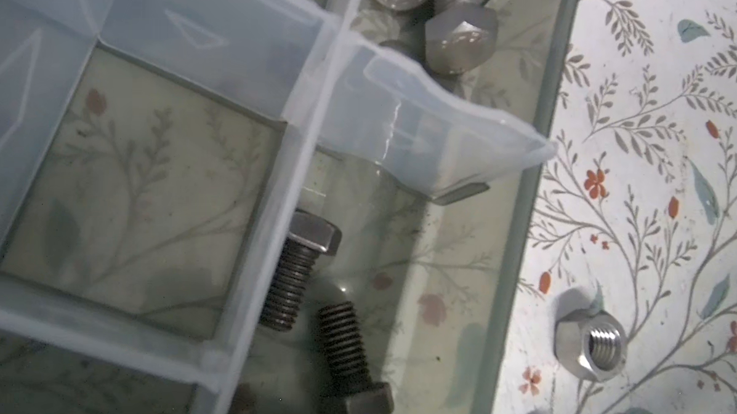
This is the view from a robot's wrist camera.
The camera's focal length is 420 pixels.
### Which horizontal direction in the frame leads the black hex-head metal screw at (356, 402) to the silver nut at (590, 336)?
right

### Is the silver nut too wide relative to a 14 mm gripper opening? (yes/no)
yes

